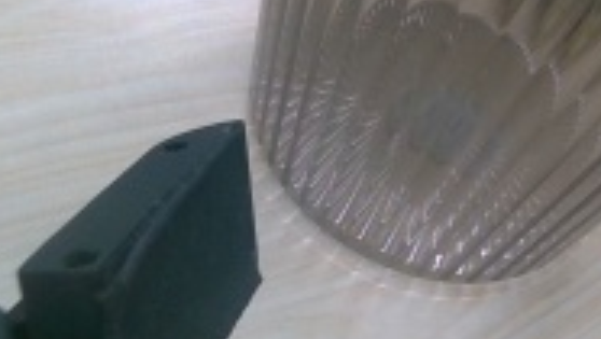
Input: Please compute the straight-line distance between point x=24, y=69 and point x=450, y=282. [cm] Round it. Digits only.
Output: 19
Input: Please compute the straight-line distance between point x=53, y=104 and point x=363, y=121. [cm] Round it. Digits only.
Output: 13
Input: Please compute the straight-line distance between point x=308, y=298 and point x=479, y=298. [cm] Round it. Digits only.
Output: 7
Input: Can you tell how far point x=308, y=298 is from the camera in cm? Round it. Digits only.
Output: 27
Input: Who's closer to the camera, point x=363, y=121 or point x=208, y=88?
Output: point x=363, y=121
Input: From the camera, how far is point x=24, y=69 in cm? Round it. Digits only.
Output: 30
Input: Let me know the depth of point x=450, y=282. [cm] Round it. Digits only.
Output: 28
